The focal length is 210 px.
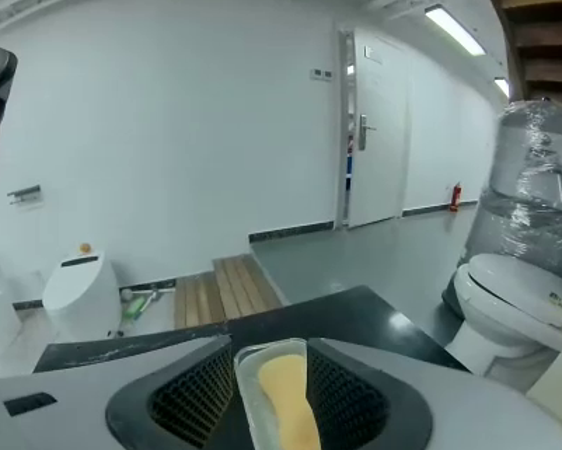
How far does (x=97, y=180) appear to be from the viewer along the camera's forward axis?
1284 mm

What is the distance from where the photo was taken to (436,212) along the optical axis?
2849 millimetres

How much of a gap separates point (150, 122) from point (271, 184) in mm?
1088

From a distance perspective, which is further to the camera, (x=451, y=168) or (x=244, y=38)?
(x=451, y=168)

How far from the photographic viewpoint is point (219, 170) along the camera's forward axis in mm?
1641

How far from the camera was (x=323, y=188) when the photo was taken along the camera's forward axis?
6.741ft

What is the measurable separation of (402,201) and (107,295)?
318.3 cm

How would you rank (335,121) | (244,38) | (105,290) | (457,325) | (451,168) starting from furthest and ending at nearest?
(451,168) > (335,121) > (244,38) > (105,290) > (457,325)

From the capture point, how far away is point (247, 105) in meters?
1.564

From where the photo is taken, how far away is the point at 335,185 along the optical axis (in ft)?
6.884

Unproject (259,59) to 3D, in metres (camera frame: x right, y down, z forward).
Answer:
(-0.153, -1.340, 1.477)

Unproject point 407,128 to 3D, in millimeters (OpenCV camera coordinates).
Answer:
(1465, -1126, 2177)

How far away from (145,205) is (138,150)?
0.427 meters

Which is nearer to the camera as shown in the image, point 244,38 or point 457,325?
point 457,325

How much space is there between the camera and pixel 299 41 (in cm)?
152.7

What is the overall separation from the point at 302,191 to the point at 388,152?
1124 mm

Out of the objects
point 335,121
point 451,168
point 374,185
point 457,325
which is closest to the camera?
point 457,325

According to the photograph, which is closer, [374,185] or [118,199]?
[118,199]

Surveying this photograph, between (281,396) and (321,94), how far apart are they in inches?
83.12

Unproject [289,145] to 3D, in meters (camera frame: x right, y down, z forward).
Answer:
(0.077, -0.697, 1.796)

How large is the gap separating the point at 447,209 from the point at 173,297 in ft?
13.064

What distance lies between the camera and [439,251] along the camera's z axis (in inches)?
71.41

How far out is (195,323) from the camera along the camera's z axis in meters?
1.335
